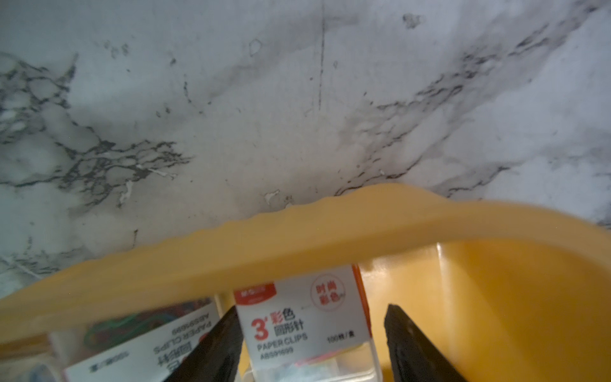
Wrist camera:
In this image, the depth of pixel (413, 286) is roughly 109 mm.
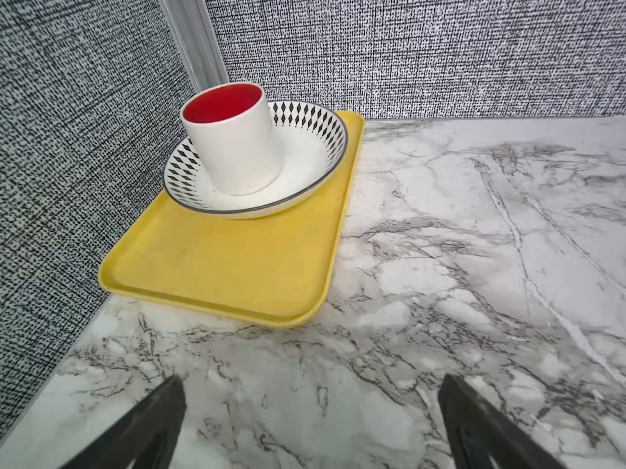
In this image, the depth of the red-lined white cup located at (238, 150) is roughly 242 mm.
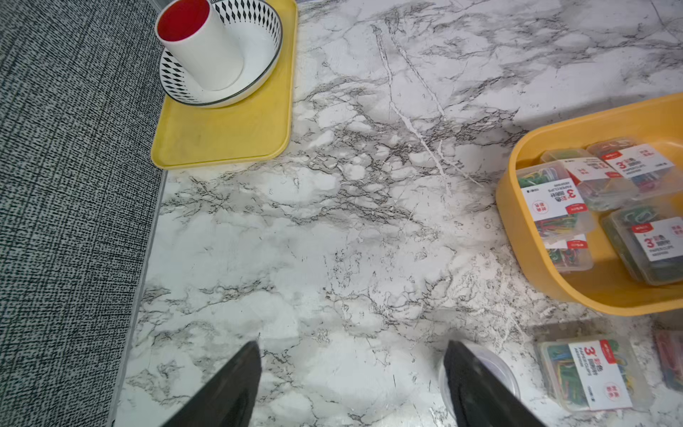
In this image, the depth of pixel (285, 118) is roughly 350 mm.
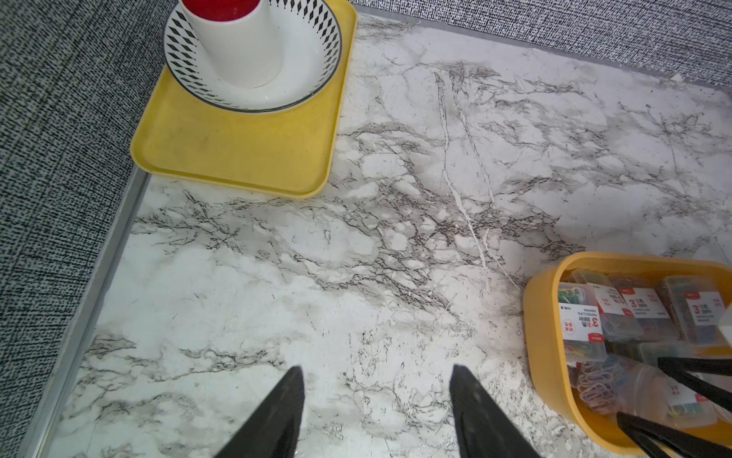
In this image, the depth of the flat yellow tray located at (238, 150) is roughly 301 mm.
